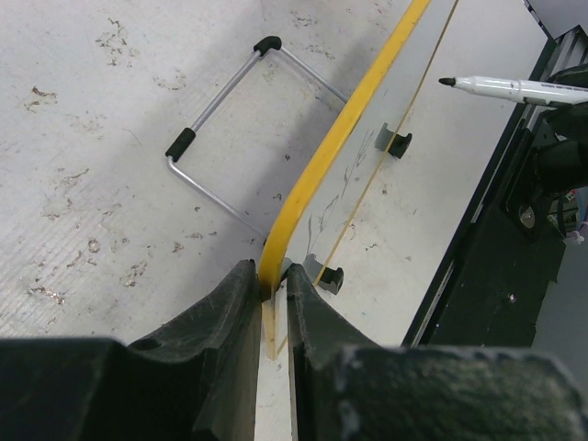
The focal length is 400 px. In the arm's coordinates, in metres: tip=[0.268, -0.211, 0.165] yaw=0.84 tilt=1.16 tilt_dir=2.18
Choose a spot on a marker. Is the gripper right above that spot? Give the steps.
Marker: pixel (532, 92)
Spot straight below the gripper: (178, 290)
Gap right in the picture: about 0.110 m
Gap up in the picture: about 0.084 m
Picture right, in the arm's axes = (cos(yaw), sin(yaw)) = (cos(0.84), sin(0.84)) = (0.667, 0.745)
Picture up, in the arm's axes = (-sin(yaw), cos(yaw)) = (-0.745, 0.667)
Move = gap right * picture right + gap up * picture up = 0.110 * (0.667, 0.745) + 0.084 * (-0.745, 0.667) = (0.011, 0.138) m
New position = tip + move = (0.268, -0.211) + (0.011, 0.138) = (0.279, -0.073) m
Distance to move = sqrt(0.011^2 + 0.138^2) = 0.138 m
Lined up (within 0.02 m)? 0.138 >= 0.02, so no
